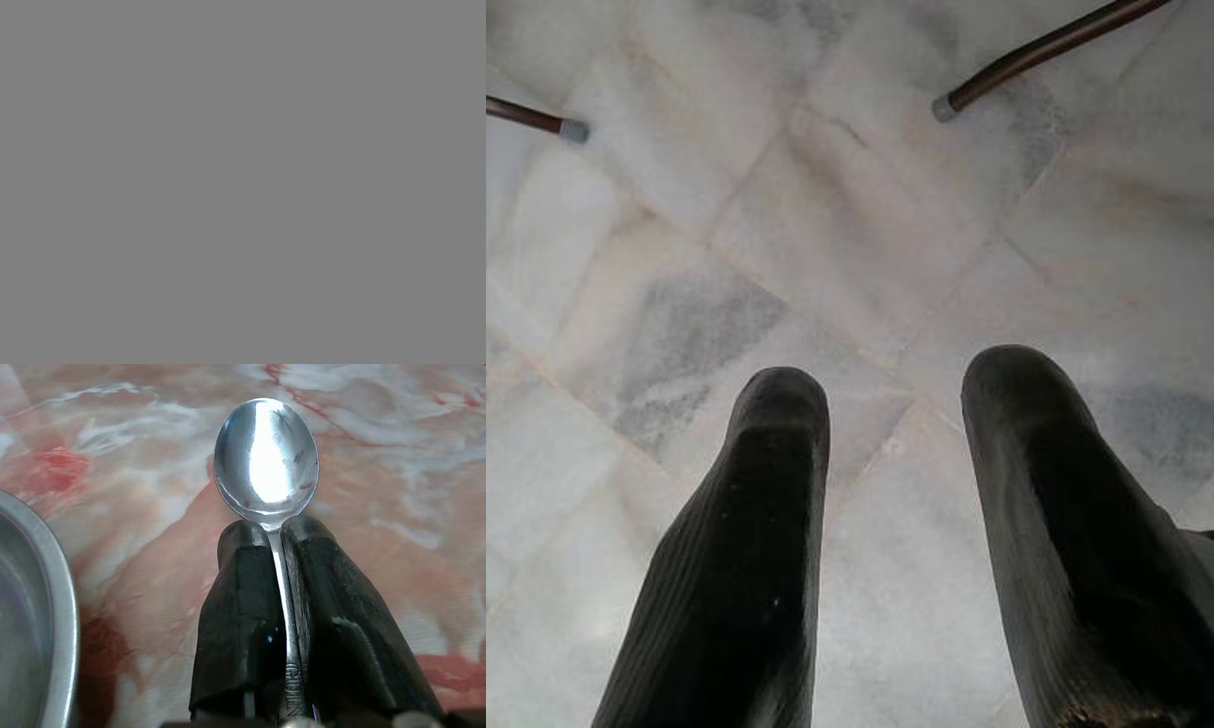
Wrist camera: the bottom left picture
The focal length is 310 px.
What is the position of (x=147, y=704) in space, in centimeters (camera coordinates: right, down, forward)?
(-2.8, 4.9, 9.1)

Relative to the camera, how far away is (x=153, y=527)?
138 mm

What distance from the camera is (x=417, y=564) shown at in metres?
0.124

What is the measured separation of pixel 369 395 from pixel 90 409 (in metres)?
0.205

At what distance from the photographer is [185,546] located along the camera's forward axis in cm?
13.0

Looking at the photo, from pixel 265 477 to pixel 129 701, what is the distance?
0.096 metres

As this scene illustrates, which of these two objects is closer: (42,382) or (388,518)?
(388,518)

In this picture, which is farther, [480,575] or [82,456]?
[82,456]

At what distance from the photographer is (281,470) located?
0.432ft

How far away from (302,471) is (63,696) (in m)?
0.113

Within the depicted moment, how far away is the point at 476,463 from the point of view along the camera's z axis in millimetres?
175

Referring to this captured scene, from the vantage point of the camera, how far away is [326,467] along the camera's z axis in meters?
0.167

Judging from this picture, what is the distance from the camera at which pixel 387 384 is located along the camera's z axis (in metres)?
0.247

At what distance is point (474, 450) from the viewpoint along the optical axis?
0.604 ft

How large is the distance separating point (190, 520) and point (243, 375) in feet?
0.585

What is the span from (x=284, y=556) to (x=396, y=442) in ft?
0.431

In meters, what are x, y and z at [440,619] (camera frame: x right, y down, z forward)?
(0.070, 0.028, 0.108)

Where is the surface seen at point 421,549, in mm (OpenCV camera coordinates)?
(76, 4, 129)

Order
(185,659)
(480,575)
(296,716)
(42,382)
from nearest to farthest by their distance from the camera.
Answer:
(296,716) < (185,659) < (480,575) < (42,382)

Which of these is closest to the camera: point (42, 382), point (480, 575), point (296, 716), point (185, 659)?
point (296, 716)

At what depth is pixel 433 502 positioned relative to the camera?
5.93 inches

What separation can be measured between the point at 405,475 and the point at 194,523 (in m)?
0.116

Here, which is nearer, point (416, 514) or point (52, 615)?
point (52, 615)
